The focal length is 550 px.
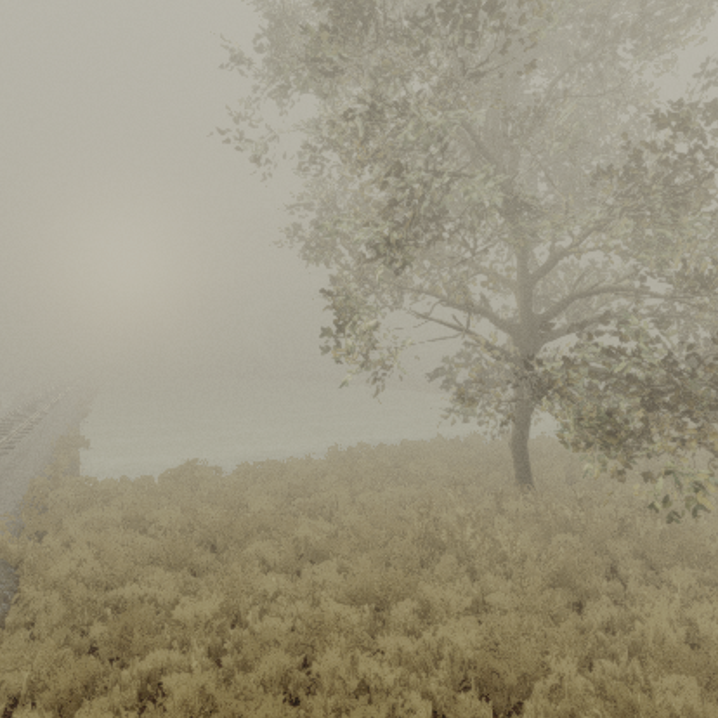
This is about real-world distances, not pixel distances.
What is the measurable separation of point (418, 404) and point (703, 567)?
31.3 m

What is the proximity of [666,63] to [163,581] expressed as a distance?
13.6m

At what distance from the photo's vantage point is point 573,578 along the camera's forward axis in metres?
9.25

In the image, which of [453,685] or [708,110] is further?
[708,110]

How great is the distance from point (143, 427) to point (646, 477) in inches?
1208

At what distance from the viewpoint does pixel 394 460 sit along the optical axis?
59.9ft

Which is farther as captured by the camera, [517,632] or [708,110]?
[708,110]

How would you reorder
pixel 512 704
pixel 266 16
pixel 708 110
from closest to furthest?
1. pixel 512 704
2. pixel 708 110
3. pixel 266 16

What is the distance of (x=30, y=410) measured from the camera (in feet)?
110

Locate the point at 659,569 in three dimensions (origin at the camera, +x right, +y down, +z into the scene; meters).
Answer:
(4.88, 3.38, 10.23)

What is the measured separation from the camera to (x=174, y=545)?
10348 millimetres

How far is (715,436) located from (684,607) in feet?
7.64

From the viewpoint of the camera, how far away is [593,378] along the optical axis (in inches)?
394

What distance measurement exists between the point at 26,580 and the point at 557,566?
8123mm

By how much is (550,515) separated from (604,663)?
456 centimetres

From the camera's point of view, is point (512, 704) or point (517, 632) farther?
point (517, 632)

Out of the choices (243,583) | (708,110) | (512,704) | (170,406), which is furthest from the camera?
(170,406)

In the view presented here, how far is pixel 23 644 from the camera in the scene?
723cm

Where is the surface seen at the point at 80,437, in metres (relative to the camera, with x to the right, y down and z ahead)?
(-12.30, 3.37, 23.82)

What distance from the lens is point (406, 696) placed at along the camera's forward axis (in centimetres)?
647
